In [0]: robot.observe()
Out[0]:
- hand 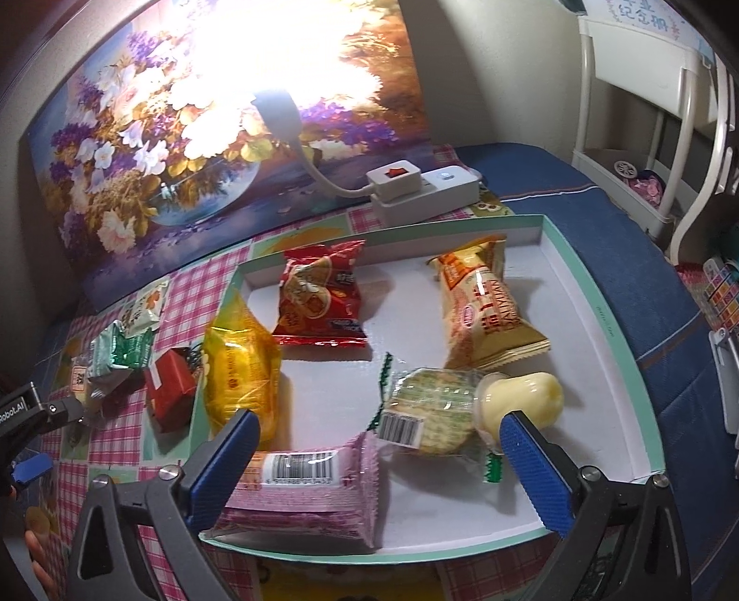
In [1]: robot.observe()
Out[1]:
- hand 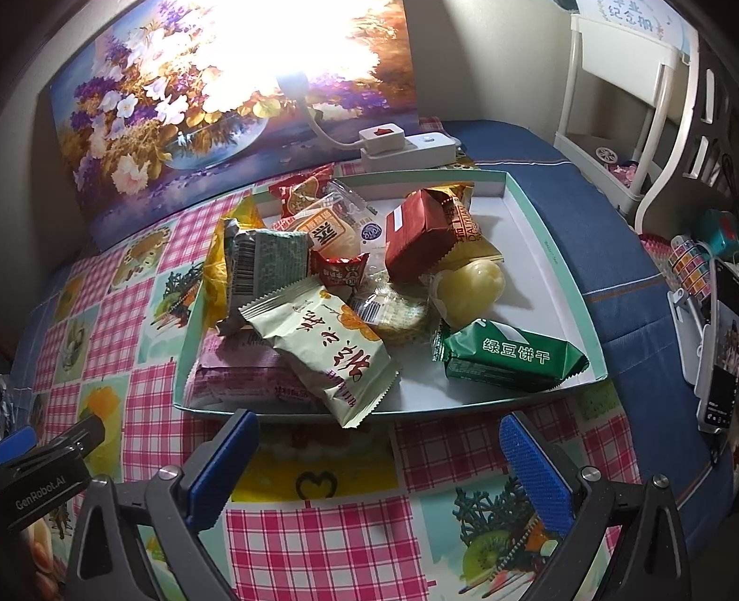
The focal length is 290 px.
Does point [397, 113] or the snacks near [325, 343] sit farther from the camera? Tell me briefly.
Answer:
It's point [397, 113].
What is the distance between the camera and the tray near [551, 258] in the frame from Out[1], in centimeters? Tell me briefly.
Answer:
20.7 cm or so.
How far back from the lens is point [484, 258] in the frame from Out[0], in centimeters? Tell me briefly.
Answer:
Depth: 18.8 cm.
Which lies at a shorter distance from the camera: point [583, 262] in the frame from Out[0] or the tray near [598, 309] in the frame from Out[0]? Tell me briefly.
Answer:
the tray near [598, 309] in the frame from Out[0]
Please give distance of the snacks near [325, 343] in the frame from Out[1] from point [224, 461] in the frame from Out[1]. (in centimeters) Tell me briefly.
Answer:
Roughly 9.1 cm in a straight line.
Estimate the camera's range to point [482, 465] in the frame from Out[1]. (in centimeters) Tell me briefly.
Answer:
About 14.6 cm from the camera.
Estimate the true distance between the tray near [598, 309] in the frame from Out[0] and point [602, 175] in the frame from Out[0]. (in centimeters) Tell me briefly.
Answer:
They're about 35.3 cm apart.
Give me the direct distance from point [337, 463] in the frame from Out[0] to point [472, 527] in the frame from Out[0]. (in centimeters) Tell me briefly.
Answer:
Looks like 8.6 cm.
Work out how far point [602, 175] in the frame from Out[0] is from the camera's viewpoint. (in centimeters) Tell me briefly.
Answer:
That's 33.3 cm.
